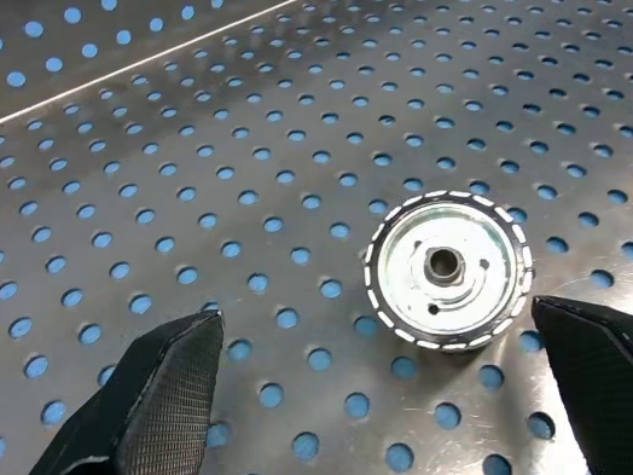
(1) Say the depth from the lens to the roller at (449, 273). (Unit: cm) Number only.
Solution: 12.3
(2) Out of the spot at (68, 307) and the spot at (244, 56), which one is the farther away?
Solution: spot at (244, 56)
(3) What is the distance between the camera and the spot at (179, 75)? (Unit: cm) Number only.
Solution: 21.3
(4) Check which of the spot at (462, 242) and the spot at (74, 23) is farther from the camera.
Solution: spot at (74, 23)
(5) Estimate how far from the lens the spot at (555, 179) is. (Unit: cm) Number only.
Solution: 16.1
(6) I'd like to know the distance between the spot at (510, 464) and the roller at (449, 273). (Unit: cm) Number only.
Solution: 4.8
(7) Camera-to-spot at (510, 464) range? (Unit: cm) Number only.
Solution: 10.9
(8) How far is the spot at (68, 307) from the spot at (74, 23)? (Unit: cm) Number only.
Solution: 12.3
